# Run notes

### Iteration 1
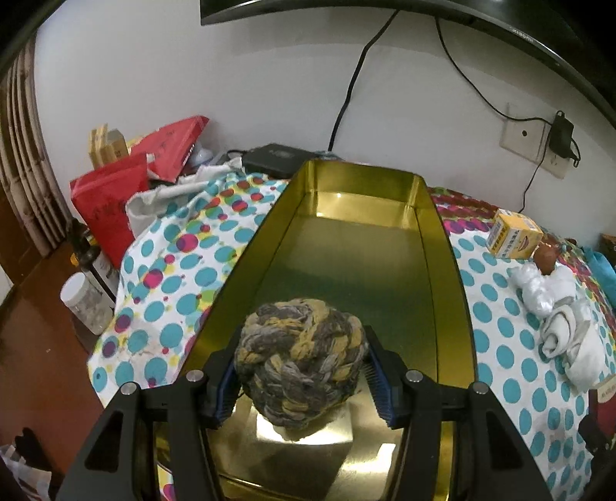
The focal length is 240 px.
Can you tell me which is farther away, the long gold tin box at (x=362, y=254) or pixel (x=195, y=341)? The long gold tin box at (x=362, y=254)

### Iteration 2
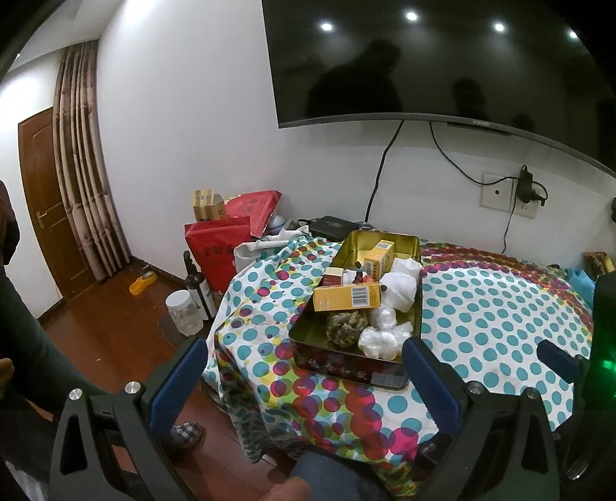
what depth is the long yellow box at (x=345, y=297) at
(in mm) 294 millimetres
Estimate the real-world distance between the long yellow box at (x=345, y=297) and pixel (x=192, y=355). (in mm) 227 millimetres
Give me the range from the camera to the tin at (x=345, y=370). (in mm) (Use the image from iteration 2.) 254 millimetres
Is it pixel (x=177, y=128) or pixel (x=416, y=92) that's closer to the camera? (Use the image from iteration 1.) Pixel (x=416, y=92)
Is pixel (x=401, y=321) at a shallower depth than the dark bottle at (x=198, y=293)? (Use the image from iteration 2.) Yes
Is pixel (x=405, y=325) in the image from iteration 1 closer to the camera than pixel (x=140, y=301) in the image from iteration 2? Yes
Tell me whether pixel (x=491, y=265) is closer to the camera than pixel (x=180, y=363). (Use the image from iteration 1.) No
